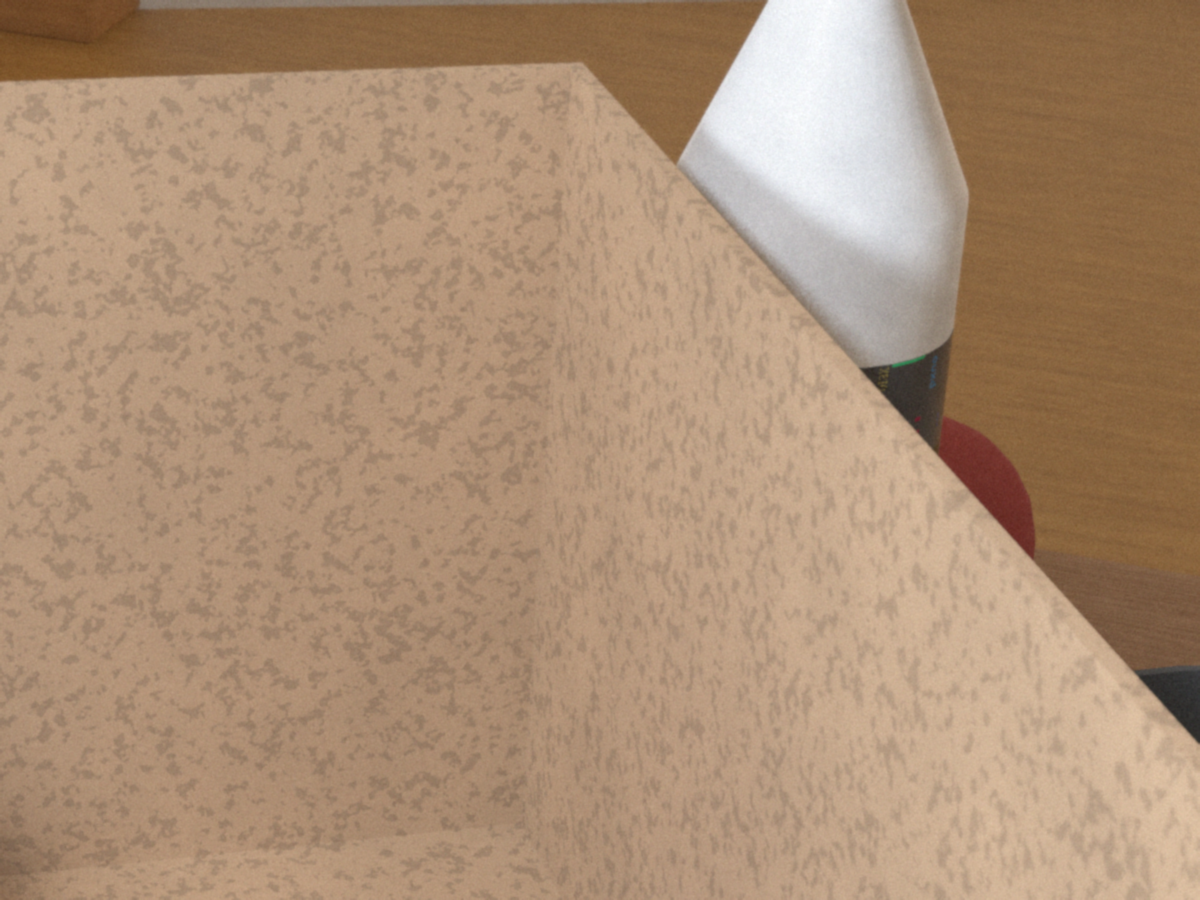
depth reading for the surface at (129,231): 81.7 centimetres.
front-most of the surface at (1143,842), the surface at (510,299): The surface at (1143,842).
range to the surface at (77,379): 82.9 centimetres.
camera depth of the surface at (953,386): 327.1 centimetres.
